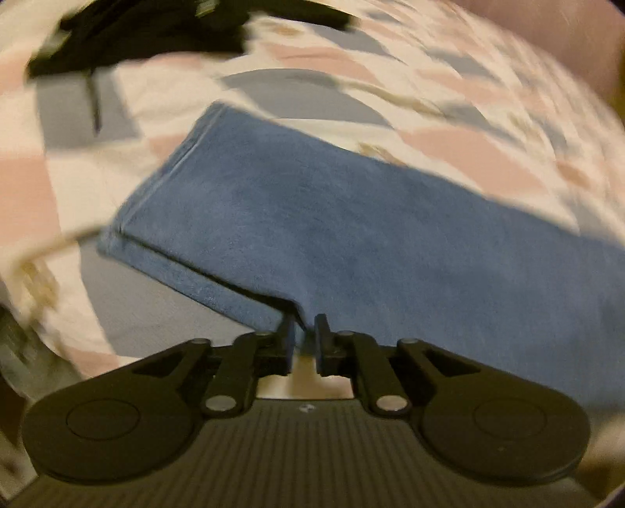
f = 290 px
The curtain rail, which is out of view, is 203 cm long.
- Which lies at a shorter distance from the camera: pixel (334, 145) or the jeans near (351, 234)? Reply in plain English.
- The closer one is the jeans near (351, 234).
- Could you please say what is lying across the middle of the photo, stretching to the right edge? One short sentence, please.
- It is a folded piece of blue, denim-like fabric that looks like a trouser leg.
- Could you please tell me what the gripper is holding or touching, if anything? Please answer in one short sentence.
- The gripper's tips are at the near edge of the folded blue fabric, but it isn't clear whether they are gripping it.
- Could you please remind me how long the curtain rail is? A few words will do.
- 203 cm long
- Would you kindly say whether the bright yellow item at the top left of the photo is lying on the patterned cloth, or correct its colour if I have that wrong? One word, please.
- Black
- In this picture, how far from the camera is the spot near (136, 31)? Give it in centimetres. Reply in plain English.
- That's 24.3cm.
